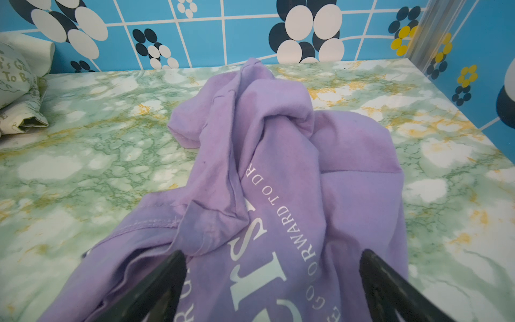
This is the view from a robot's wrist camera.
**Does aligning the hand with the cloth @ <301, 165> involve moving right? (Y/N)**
Y.

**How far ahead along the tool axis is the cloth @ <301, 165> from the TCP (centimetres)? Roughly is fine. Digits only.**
6

